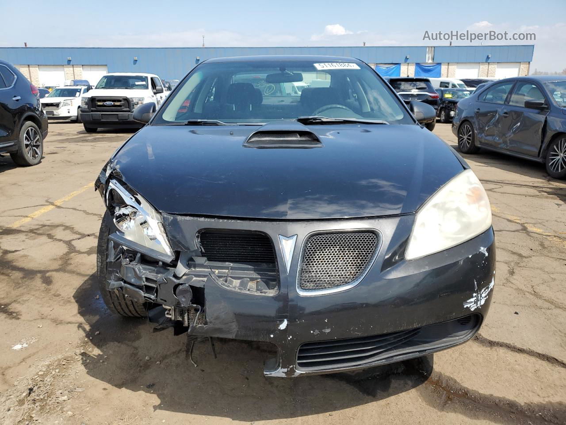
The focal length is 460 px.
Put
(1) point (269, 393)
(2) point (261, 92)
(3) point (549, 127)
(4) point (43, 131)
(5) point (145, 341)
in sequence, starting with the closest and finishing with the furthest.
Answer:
(1) point (269, 393) → (5) point (145, 341) → (2) point (261, 92) → (3) point (549, 127) → (4) point (43, 131)

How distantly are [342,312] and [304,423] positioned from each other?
60 centimetres

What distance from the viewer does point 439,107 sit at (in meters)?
15.6

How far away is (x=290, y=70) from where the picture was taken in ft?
10.8

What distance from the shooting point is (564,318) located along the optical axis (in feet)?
9.08

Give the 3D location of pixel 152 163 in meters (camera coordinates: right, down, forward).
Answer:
(-0.61, -0.23, 2.14)

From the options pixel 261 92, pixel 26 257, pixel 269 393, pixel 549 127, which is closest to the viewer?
pixel 269 393

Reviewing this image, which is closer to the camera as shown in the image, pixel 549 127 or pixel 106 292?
pixel 106 292

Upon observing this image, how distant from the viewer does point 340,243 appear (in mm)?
1739

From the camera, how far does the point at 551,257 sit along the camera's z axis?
3.72 meters

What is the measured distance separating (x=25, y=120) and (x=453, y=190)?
294 inches

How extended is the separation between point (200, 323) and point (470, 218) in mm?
1184

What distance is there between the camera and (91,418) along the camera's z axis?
76.7 inches

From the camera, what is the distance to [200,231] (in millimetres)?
1780

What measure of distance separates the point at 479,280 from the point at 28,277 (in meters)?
3.05

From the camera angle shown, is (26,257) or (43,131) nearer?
(26,257)

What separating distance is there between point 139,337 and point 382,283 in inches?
60.1

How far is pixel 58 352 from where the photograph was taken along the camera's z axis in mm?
2418

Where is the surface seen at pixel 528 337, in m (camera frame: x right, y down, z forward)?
(1.37, 0.70, 2.56)

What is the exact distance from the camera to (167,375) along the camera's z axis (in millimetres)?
2244

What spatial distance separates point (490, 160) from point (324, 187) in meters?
7.44

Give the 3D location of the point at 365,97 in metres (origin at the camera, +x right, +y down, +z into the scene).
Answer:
(0.55, -0.78, 3.12)
